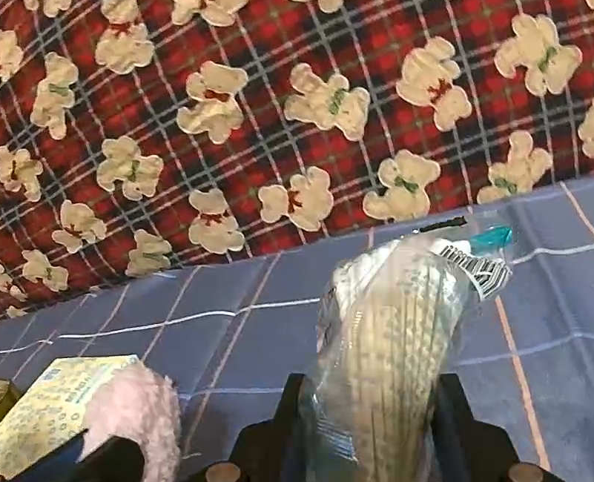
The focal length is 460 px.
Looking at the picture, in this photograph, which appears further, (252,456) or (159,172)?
(159,172)

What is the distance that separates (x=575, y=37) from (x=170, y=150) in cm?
36.8

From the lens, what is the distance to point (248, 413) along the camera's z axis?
243 mm

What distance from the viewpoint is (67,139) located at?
1.342 feet

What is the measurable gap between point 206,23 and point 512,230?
298 millimetres

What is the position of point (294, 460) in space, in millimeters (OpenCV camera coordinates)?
(-2, 47, 91)

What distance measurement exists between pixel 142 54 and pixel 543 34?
338mm

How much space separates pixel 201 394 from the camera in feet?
0.888

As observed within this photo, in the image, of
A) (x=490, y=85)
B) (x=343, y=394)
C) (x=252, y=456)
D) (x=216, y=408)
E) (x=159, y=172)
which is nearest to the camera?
(x=252, y=456)

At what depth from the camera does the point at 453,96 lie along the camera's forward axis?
0.351 m

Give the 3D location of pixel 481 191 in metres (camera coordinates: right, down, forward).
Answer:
(0.164, -0.046, 0.383)

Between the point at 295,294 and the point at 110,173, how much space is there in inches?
8.96

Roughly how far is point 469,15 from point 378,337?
0.314 metres

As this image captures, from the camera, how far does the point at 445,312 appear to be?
107mm

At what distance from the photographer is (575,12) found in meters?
0.288

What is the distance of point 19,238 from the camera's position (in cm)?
47.6

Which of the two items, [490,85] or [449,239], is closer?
[449,239]

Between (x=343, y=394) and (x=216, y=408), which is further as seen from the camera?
(x=216, y=408)

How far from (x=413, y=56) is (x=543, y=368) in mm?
264

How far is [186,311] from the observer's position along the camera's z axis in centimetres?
38.5

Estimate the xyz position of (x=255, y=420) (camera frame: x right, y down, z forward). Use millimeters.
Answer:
(-25, 97, 235)

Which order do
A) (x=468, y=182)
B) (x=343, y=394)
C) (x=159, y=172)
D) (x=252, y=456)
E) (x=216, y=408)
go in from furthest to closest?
(x=159, y=172) > (x=468, y=182) > (x=216, y=408) > (x=343, y=394) > (x=252, y=456)

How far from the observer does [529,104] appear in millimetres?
337
